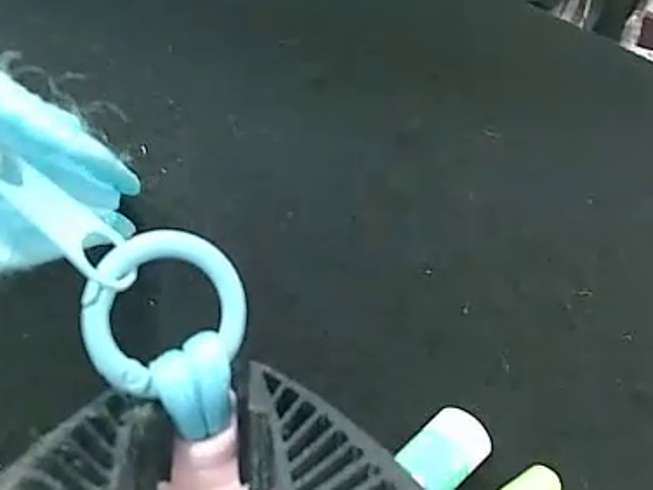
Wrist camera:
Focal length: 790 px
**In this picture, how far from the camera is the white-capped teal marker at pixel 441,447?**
23.8 cm

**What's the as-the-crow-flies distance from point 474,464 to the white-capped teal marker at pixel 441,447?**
1.3 cm

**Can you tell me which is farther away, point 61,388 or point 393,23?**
point 393,23

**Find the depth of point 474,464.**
24.2 cm

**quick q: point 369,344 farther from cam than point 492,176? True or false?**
false

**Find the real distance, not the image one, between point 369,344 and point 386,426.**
2.9 cm

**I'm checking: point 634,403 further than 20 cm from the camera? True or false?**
true

